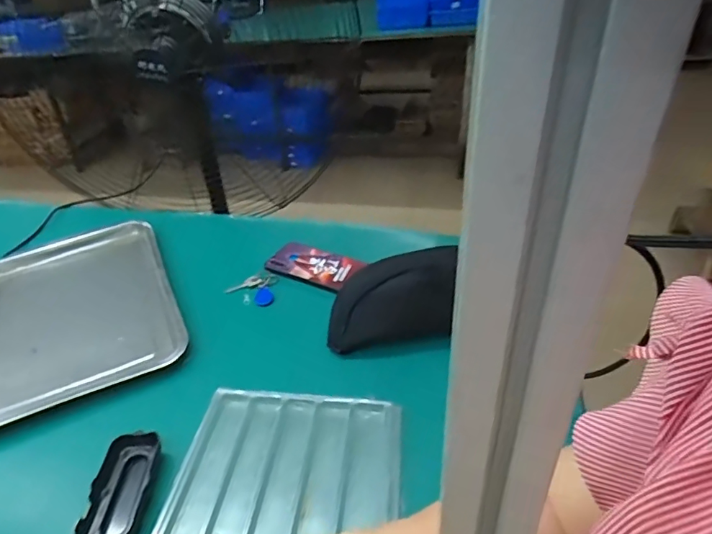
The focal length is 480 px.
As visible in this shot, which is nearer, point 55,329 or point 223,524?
point 223,524

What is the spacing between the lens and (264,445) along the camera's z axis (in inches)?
19.82

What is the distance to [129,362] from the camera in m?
0.59

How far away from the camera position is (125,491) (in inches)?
17.97

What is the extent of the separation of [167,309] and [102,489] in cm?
26.0

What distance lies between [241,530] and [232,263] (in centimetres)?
51.4

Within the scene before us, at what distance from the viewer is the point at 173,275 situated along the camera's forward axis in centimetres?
71.5

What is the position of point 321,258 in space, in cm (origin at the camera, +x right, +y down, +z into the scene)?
(-5.5, -1.4, 73.2)

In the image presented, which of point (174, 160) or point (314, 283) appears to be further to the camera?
point (174, 160)

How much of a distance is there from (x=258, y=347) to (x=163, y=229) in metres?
0.34

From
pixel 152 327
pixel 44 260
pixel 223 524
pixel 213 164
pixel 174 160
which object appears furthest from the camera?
pixel 174 160

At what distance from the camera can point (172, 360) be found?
1.881 ft

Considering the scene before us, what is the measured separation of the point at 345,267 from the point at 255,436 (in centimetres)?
28.6

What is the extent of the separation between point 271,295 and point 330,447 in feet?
0.83

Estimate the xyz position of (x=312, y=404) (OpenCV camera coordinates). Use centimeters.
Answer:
(-4.9, 14.9, 52.1)

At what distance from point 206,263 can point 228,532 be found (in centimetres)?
50.7

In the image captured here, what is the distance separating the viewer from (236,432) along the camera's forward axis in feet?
1.69

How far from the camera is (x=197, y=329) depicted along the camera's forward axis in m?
0.64

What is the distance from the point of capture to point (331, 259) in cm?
72.8

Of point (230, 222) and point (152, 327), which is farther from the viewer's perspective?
point (230, 222)

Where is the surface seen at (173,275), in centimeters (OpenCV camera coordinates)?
(-28.0, 1.4, 71.5)

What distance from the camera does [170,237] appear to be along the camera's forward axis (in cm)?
82.9

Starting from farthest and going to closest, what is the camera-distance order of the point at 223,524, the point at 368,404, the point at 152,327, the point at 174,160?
the point at 174,160
the point at 152,327
the point at 368,404
the point at 223,524
